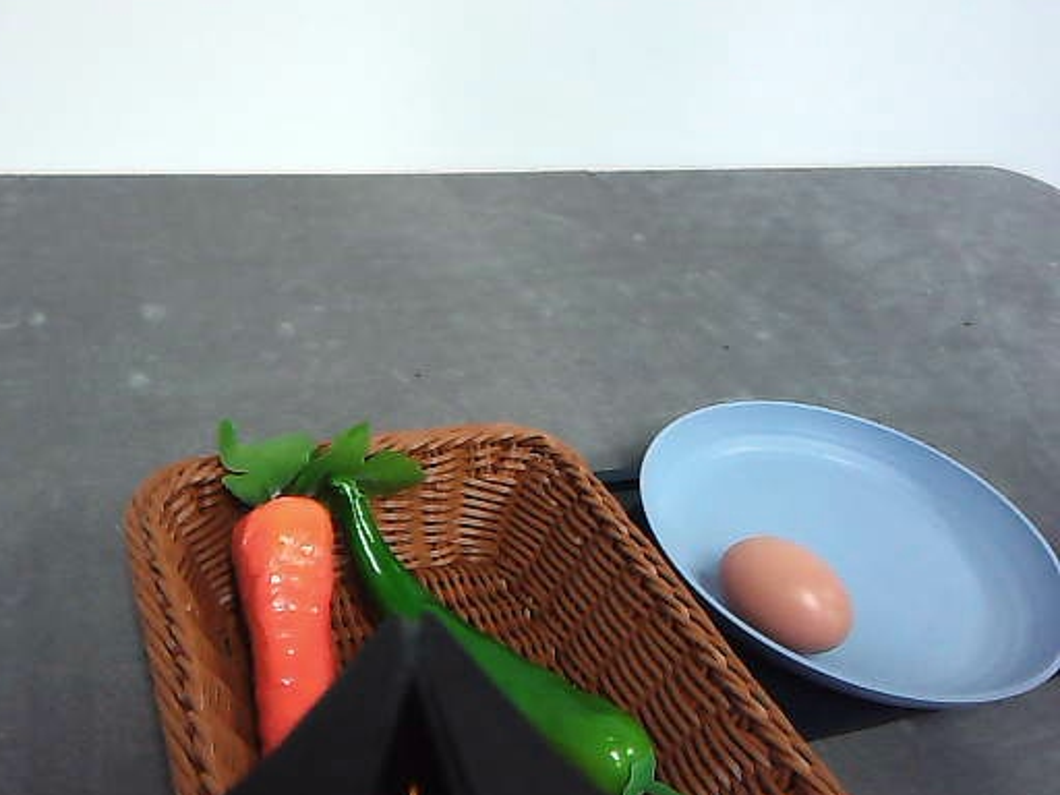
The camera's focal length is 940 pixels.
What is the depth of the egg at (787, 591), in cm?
43.4
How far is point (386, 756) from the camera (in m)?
0.09
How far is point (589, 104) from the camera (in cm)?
84.4
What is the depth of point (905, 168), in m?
1.03
